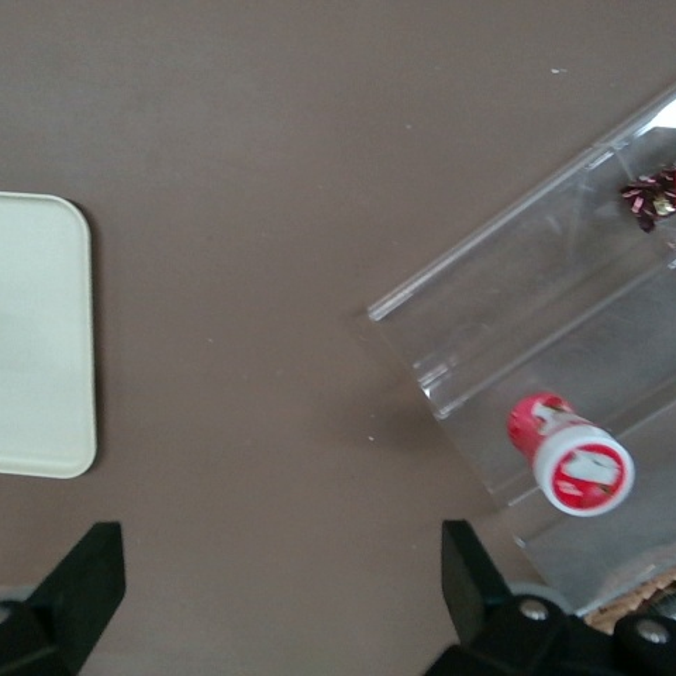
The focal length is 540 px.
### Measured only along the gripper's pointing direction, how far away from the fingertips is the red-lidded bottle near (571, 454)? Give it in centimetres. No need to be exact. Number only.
16

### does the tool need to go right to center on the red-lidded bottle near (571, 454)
Yep.

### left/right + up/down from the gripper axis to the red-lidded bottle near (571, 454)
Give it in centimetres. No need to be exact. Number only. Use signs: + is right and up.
[16, -4]

